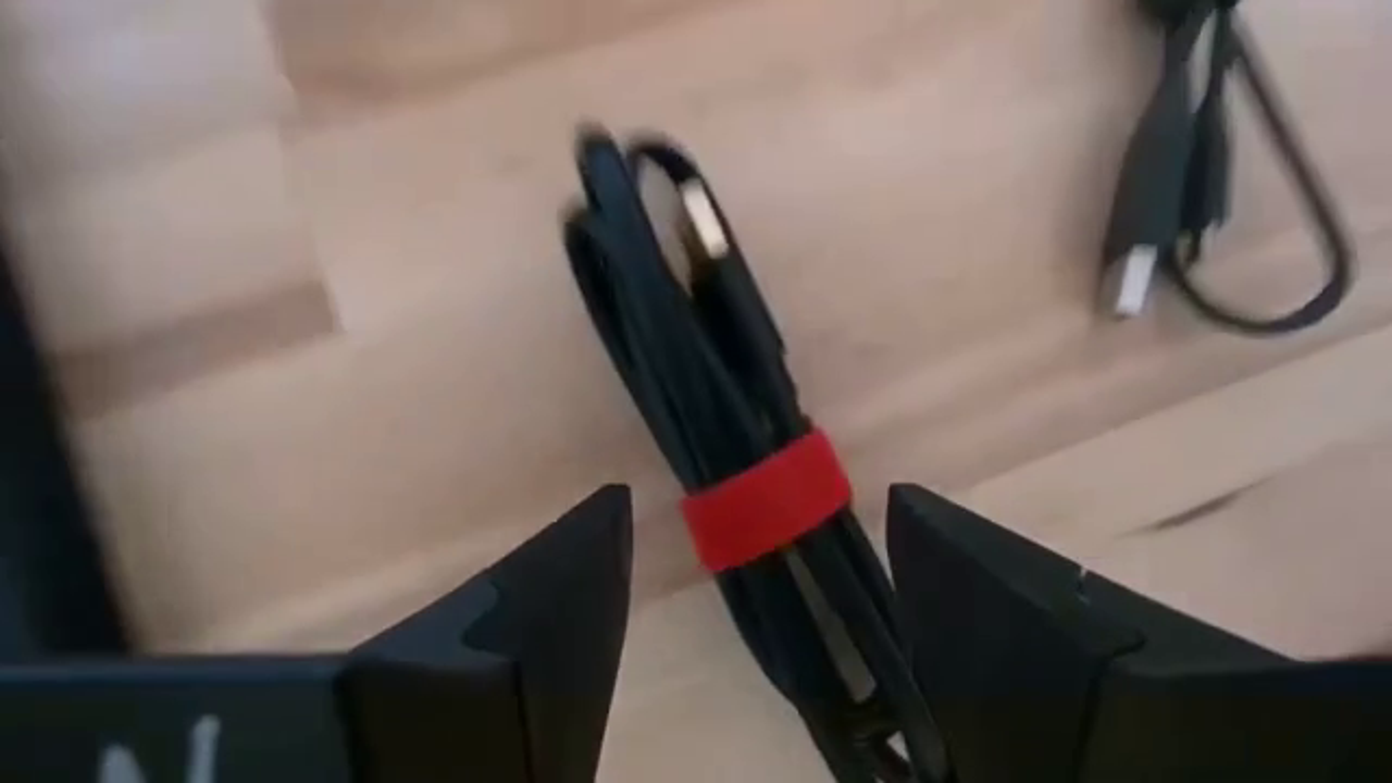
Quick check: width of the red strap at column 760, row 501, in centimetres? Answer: approximately 1.5 centimetres
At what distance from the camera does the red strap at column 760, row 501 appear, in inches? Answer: approximately 4.7 inches
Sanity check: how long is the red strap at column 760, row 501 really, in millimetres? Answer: approximately 29 millimetres
